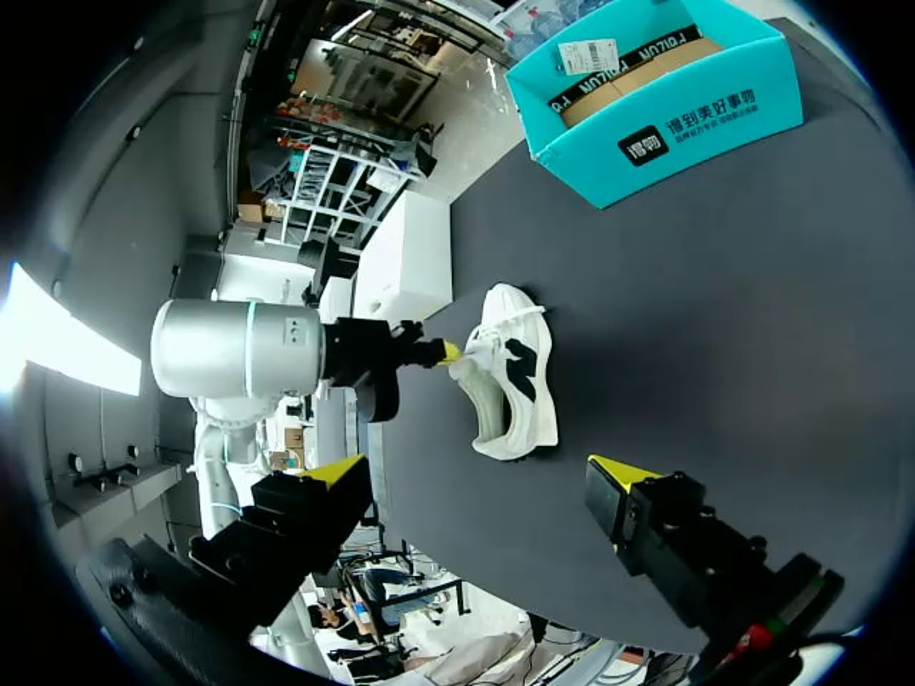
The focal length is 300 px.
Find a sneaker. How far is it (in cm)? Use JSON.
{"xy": [506, 353], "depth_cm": 44.1}
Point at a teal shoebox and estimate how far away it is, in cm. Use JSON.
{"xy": [649, 135], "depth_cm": 24.4}
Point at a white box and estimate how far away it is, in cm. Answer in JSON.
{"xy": [405, 263], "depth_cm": 63.4}
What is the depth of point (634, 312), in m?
0.357
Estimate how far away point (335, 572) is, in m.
1.659
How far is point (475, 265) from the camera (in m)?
0.652
